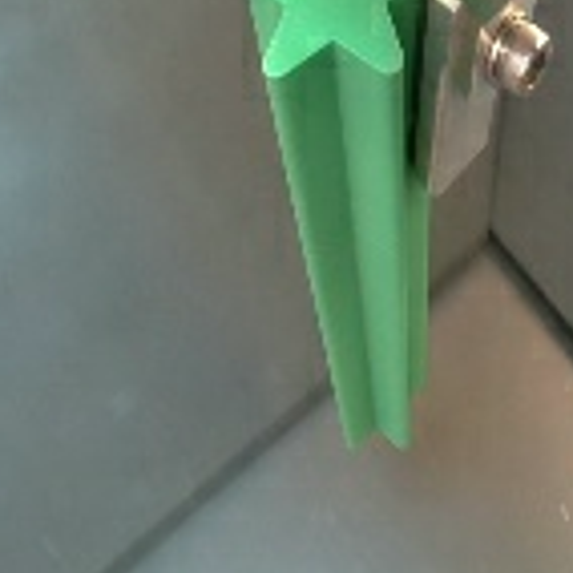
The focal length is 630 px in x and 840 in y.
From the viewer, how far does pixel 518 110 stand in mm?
344

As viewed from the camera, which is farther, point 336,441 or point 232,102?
point 336,441

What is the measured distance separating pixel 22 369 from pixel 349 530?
15.9cm

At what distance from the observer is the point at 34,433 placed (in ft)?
0.981

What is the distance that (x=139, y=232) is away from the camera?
0.992 feet

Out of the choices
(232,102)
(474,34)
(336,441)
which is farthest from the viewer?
(336,441)

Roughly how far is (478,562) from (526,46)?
231 mm

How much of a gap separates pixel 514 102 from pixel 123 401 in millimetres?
240

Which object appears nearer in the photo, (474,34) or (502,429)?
(474,34)

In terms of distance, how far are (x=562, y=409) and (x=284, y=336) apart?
0.478 feet

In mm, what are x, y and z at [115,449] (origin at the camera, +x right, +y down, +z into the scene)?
(-79, 57, 309)

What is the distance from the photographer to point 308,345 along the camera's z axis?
332mm

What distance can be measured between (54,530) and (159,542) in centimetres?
4.8

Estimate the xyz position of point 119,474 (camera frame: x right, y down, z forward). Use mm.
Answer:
(-77, 66, 311)

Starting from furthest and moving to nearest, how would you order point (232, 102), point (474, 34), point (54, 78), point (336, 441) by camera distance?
point (336, 441)
point (232, 102)
point (54, 78)
point (474, 34)

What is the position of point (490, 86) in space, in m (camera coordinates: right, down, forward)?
(0.039, -0.029, 0.117)

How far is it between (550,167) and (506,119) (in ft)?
0.116

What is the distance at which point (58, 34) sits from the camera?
0.284 metres

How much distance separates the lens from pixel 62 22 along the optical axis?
284 mm

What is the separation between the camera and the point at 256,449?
33.3cm

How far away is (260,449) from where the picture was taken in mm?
334

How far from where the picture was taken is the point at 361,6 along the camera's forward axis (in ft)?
0.355
